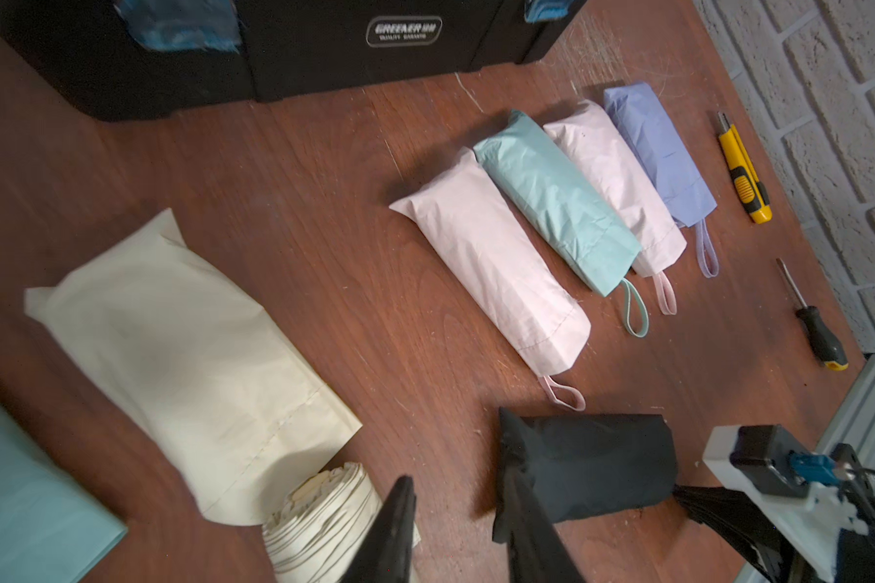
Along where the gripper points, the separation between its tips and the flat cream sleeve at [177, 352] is 9 cm.
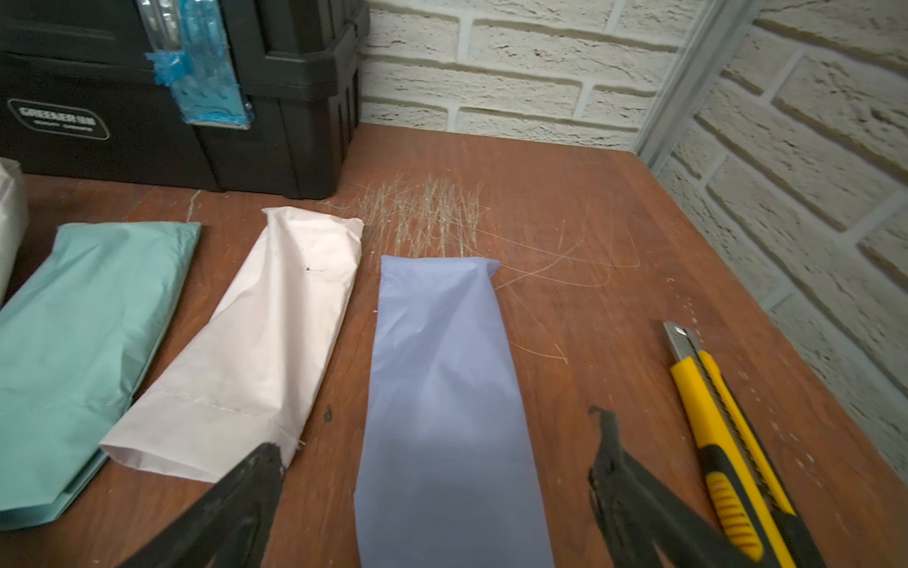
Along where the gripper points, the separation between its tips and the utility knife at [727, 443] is 6 cm.
